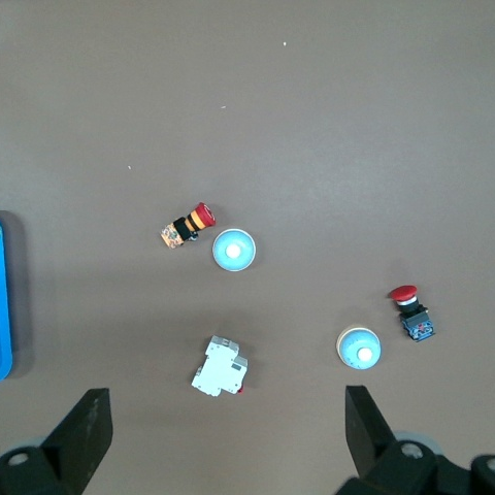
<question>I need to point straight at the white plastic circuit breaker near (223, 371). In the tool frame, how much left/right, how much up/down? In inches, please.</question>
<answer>In the gripper frame, pointing the fingers straight at the white plastic circuit breaker near (223, 371) calls for a shift of 1.2 inches to the left and 6.7 inches down.</answer>
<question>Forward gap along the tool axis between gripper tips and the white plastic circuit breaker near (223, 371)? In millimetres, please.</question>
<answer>Projected onto the approach axis, the distance from the fingertips to the white plastic circuit breaker near (223, 371) comes to 407 millimetres.</answer>
